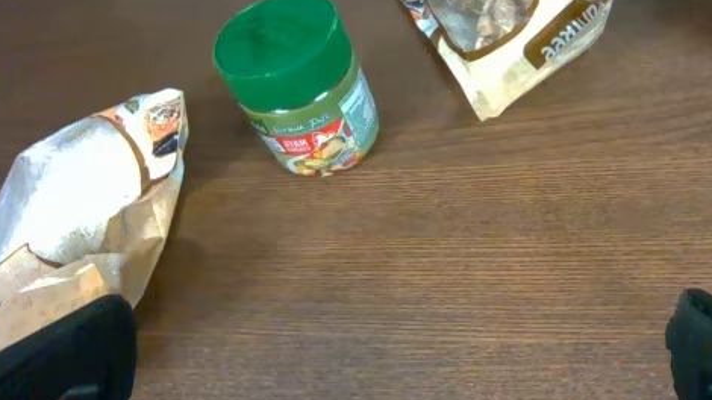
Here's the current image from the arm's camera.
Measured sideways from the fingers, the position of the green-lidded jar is 6cm left.
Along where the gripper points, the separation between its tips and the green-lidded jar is 15cm.
